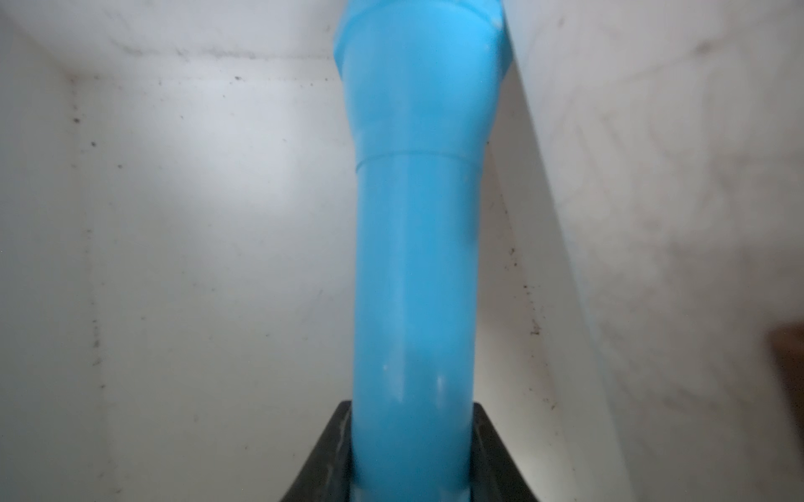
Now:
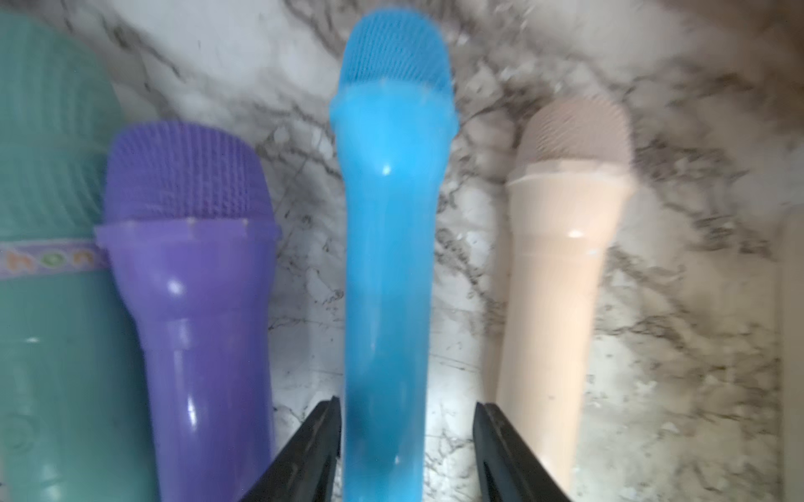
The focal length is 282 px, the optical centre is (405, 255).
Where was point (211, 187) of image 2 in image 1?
out of view
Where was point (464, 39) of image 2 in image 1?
out of view
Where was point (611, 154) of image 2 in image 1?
out of view
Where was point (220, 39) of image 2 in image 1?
out of view
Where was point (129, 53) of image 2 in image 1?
out of view
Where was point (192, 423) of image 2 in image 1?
moved
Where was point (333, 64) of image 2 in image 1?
out of view
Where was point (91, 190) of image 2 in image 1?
out of view
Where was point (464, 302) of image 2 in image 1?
out of view
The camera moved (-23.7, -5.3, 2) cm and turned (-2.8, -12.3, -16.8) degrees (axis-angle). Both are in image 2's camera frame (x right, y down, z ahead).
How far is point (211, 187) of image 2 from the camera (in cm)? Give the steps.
Match in image 1: out of view, so can't triangulate
Depth by eye ≈ 8.1 cm
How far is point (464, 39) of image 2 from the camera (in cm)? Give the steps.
Match in image 1: out of view, so can't triangulate
Depth by eye ≈ 14.4 cm
